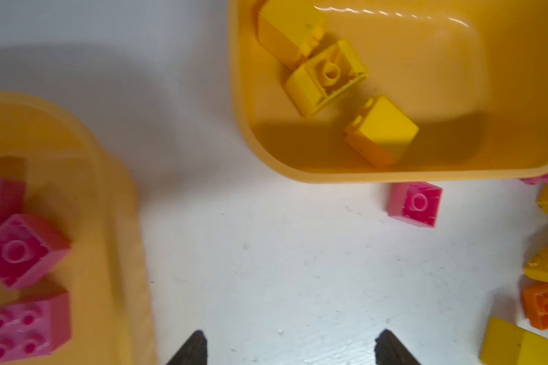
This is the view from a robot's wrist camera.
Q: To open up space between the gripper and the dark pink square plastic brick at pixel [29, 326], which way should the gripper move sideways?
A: right
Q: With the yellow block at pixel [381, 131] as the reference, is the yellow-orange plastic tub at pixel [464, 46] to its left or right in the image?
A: right
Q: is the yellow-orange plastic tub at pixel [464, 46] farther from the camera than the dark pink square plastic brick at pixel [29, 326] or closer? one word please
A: farther
